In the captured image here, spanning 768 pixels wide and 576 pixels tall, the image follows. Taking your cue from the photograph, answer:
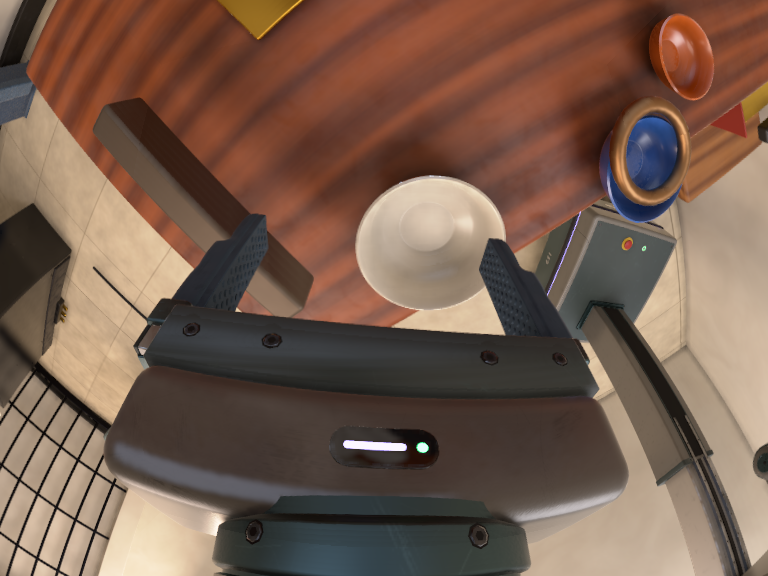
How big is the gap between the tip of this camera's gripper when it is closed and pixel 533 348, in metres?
0.10

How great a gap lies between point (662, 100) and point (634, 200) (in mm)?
99

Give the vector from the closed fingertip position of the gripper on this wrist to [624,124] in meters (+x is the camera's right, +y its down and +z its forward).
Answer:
(0.201, -0.111, 0.035)

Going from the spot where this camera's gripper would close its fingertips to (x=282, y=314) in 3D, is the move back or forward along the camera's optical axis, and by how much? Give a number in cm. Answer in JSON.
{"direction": "forward", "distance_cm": 10.1}

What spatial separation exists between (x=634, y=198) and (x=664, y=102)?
0.313 feet

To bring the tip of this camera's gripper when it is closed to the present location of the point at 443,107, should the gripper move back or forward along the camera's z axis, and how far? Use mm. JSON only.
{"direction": "forward", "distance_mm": 95}

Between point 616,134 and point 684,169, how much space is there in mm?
94

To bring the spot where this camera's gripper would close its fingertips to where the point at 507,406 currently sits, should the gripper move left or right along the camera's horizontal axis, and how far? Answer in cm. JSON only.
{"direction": "right", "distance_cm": 2.9}

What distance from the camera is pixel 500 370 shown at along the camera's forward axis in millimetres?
71

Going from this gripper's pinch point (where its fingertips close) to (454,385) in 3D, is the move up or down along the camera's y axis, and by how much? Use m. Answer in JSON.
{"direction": "down", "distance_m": 0.044}

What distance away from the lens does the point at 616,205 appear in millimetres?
252

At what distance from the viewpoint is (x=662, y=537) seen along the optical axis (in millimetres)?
914

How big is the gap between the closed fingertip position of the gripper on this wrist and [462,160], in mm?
172

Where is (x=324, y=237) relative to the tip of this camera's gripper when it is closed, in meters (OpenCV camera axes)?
(-0.058, -0.029, 0.171)

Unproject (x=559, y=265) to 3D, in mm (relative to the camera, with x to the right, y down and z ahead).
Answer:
(612, -78, 1039)

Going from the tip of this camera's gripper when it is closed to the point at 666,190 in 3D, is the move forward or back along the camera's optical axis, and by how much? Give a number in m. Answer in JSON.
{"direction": "forward", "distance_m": 0.061}

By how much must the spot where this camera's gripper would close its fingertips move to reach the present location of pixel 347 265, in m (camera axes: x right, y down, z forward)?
(-0.036, -0.001, 0.189)

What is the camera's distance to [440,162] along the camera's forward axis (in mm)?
286

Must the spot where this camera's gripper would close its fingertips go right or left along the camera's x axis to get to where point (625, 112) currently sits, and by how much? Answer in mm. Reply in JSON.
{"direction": "right", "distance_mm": 203}

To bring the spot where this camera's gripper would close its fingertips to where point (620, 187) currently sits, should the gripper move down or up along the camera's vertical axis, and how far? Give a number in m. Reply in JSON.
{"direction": "up", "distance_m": 0.066}
